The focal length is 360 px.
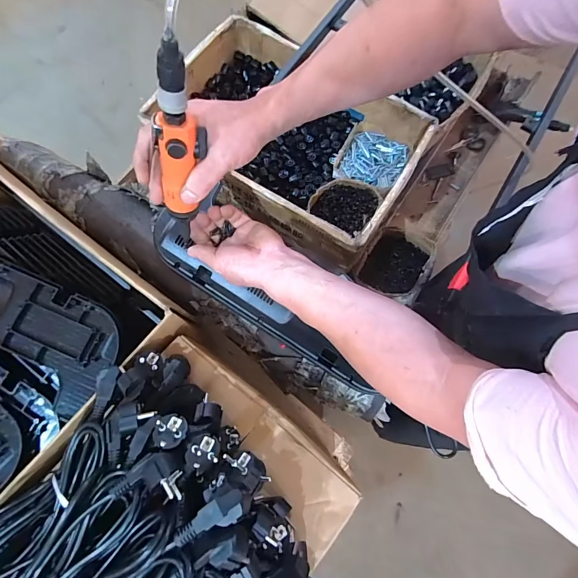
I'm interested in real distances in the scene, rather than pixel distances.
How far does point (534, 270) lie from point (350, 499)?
1.193 feet

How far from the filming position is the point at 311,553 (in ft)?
1.491

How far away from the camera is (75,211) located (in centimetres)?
64.7

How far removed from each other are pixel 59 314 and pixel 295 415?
0.466 m

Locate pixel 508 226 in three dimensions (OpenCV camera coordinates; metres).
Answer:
(0.221, -0.062, 0.362)

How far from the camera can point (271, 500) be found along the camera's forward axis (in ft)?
1.516

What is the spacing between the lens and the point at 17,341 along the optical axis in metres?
0.560

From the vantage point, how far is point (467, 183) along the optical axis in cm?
94.5

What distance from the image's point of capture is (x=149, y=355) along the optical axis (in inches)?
19.15

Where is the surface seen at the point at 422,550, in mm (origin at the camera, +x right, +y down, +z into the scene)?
(490, 963, 1322)

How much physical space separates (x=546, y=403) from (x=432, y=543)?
1.420 m

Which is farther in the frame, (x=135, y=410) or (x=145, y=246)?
(x=145, y=246)

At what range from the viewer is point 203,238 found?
0.525m

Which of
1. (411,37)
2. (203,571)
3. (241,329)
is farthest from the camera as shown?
(241,329)

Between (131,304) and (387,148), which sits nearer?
(131,304)

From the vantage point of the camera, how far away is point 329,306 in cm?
43.1

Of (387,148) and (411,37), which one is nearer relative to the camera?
(411,37)

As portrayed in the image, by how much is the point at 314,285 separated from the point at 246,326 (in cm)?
20.4

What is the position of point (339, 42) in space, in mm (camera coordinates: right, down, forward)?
(54, -262, 382)

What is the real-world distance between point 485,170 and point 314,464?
31.76 inches

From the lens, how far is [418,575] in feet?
4.284

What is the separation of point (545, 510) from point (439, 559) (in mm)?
1405

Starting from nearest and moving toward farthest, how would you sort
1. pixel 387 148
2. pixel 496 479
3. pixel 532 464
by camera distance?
pixel 532 464
pixel 496 479
pixel 387 148
